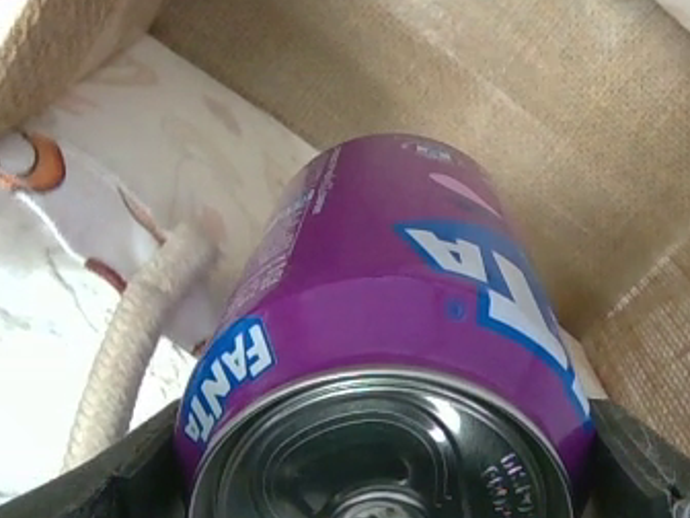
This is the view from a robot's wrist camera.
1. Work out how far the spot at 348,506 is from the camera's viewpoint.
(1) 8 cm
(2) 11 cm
(2) 11 cm
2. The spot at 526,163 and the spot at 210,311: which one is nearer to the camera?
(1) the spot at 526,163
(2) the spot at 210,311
(2) the spot at 210,311
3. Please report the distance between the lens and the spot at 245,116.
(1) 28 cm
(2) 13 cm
(1) 28 cm
